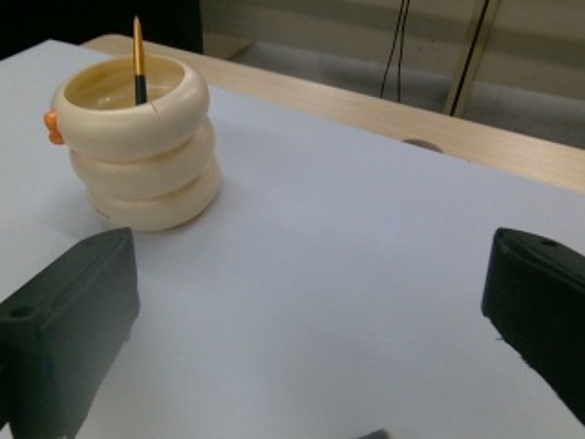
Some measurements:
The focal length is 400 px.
Is the surface at (377, 134) in front of the surface at (417, 160), as seen from the camera? Yes or no?
no

Which has the larger distance to the camera, the surface at (295, 295) or the surface at (558, 33)? Answer in a sentence.
I think the surface at (558, 33).

Find the depth of the surface at (320, 37). Answer in mm. Tell me briefly.
Roughly 1512 mm from the viewpoint.

How far back from the lens is the surface at (481, 81), in mm? Tell me briefly.
Estimated at 1376 mm.

What depth would a depth sensor at the camera report for the surface at (456, 310), in mm? Answer in a sentence.
It's roughly 245 mm from the lens.

The surface at (377, 134) and the surface at (320, 37): distance, in mm? Tell me briefly.
Looks like 1249 mm.

